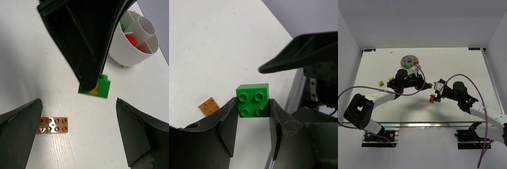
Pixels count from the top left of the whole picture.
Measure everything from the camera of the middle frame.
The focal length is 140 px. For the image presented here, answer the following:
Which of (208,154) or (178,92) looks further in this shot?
(178,92)

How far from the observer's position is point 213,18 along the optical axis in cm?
36.9

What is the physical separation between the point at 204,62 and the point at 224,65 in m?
0.050

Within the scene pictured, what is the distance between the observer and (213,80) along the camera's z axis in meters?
0.312

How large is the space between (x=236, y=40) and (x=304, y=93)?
0.996ft

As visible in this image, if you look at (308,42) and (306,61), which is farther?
(308,42)

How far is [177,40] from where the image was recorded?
292 mm

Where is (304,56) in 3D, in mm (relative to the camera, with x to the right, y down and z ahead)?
(51, -29, 137)

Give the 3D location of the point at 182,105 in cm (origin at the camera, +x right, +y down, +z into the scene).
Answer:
(-13.1, 3.9, 25.8)

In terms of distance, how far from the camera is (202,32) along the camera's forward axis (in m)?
0.334

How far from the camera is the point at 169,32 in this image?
0.288 metres

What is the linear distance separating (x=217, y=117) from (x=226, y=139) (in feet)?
0.050

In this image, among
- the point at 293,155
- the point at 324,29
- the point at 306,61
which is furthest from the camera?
the point at 324,29

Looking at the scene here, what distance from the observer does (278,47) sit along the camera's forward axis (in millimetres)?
518

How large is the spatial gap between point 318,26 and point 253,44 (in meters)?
0.342

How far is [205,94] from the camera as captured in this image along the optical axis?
0.291 meters

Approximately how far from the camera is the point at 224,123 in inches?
3.36

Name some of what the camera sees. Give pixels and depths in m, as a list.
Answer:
- green brick (253,100): 0.136 m
